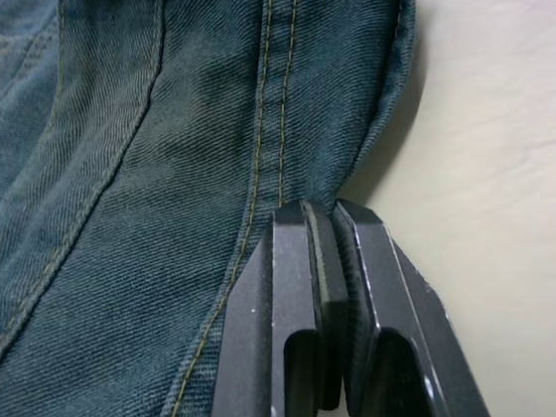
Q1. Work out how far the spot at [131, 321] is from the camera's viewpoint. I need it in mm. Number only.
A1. 95

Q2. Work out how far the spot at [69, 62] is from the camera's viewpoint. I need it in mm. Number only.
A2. 148

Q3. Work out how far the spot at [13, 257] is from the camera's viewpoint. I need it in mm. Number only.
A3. 122

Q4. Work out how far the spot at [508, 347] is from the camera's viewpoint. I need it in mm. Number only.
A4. 79

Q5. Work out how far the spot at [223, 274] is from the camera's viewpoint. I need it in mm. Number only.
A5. 96

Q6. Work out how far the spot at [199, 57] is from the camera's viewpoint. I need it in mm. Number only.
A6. 118

